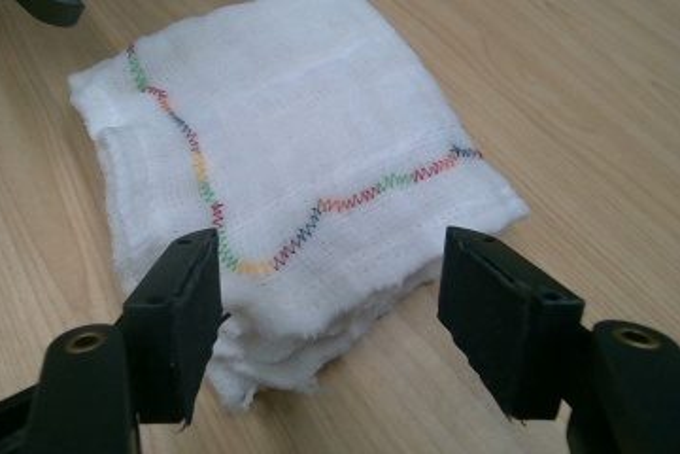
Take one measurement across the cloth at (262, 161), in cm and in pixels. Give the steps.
Physical span: about 13.8 cm
Edges: (165, 28), (376, 317)
Apparent span = sqrt((376 - 165)^2 + (317 - 28)^2) = 358 px
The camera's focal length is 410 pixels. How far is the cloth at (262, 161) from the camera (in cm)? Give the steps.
Distance = focal length * physical span / apparent span = 410 * 13.8 / 358 = 15.8 cm
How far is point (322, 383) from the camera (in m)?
0.134
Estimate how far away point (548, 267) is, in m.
0.161
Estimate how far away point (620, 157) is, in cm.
19.3
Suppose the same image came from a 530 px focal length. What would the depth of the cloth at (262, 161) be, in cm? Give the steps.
Distance = focal length * physical span / apparent span = 530 * 13.8 / 358 = 20.4 cm
